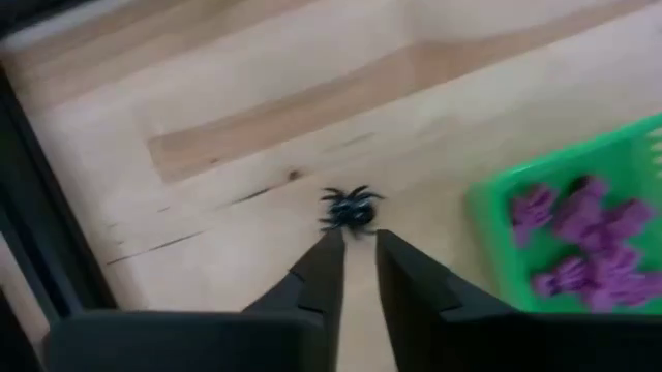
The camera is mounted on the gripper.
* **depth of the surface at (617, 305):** 6.3 inches.
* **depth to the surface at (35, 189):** 6.2 inches.
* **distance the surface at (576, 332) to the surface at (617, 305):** 6.7 inches.
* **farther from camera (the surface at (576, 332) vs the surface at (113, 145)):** The surface at (113, 145).
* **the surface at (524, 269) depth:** 6.6 inches.
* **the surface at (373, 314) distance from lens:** 7.0 inches.
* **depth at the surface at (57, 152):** 6.4 inches.
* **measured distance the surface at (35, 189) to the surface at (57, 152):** 0.8 inches.
